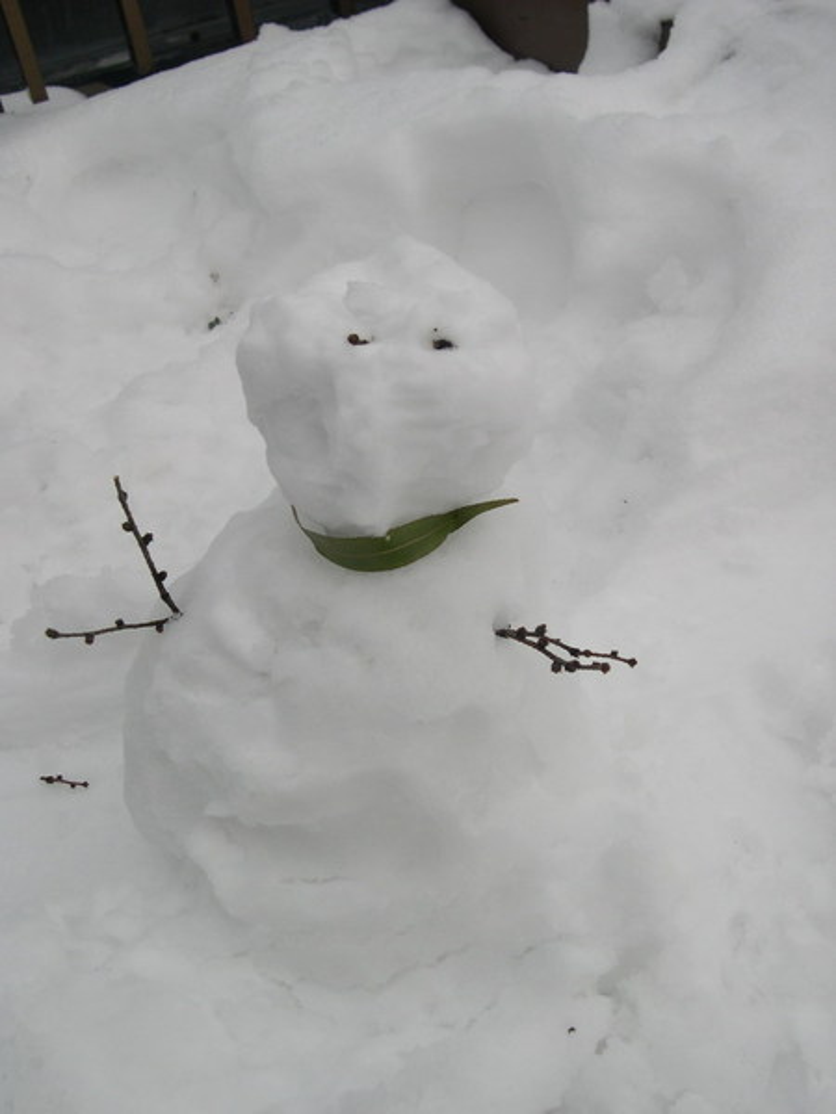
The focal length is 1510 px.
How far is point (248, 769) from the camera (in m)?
0.754
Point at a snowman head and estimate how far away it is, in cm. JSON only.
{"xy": [387, 388], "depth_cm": 68.1}
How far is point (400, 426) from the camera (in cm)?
68.5
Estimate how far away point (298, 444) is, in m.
0.706
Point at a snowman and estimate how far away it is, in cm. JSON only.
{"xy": [355, 658], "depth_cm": 74.2}
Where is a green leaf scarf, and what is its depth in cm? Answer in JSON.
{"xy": [396, 539], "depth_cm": 71.5}
